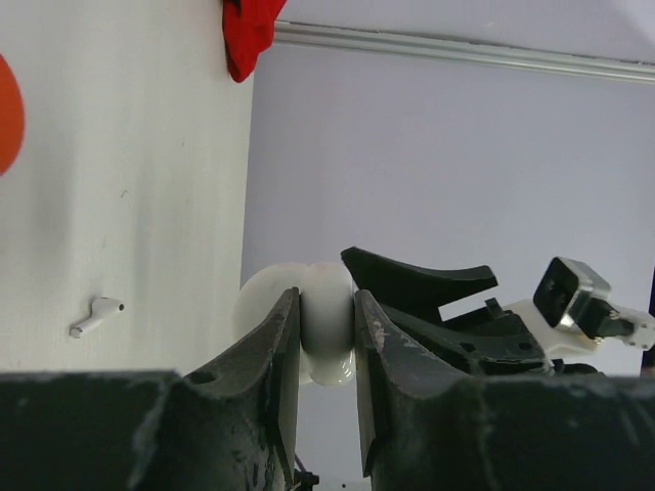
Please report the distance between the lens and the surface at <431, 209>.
0.829 m.
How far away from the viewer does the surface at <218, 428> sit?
0.046 m.
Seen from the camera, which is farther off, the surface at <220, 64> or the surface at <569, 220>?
The surface at <569, 220>.
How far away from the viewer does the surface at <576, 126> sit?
0.835 m.
